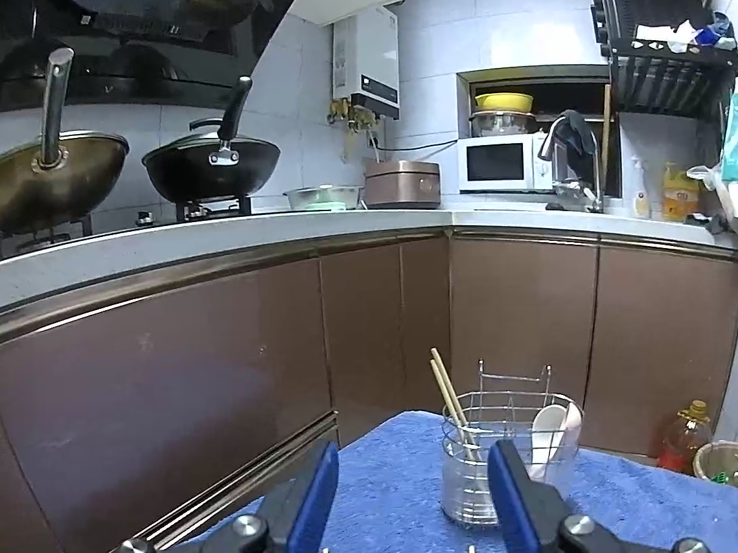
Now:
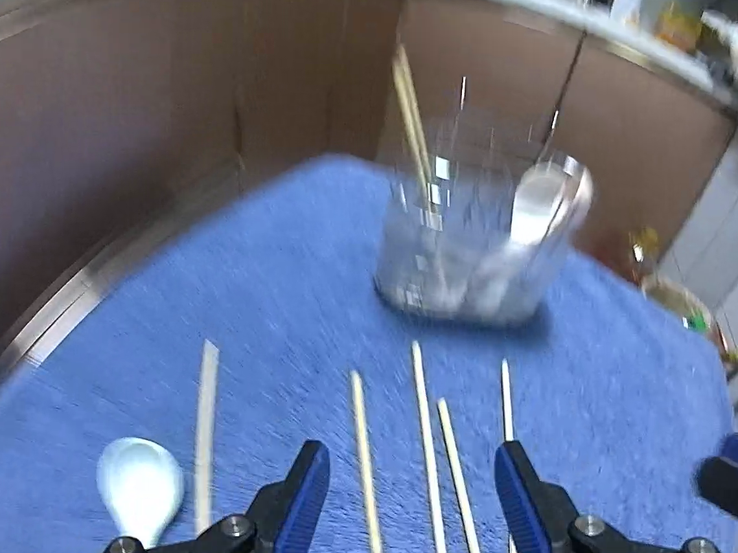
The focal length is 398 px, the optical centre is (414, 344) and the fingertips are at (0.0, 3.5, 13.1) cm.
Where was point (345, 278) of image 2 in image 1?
[420, 505]
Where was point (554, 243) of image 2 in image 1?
[560, 458]
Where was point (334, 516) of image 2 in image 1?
out of view
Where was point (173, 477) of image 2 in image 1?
out of view
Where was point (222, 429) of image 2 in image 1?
out of view
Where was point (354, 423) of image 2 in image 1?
out of view
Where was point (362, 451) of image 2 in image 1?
out of view
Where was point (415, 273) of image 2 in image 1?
[466, 496]
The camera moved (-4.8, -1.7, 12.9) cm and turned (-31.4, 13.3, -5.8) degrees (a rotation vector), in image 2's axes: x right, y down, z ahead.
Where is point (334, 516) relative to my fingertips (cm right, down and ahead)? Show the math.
Match in image 1: out of view, so can't triangulate
Estimated depth: about 20.8 cm
Right of the camera: about -4.6 cm
Down from the camera: about 9.8 cm
From the fingertips = (right, down, depth) - fingertips = (-4.6, 9.8, 20.8) - (0.0, 3.5, 13.1) = (-4.6, 6.3, 7.7) cm
Between the fingers? no
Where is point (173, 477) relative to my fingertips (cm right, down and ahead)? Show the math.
Match in image 1: out of view, so can't triangulate
Estimated depth: about 18.0 cm
Right of the camera: about -13.2 cm
Down from the camera: about 7.3 cm
From the fingertips = (right, down, depth) - fingertips = (-13.2, 7.3, 18.0) - (0.0, 3.5, 13.1) = (-13.2, 3.8, 4.9) cm
Between the fingers? no
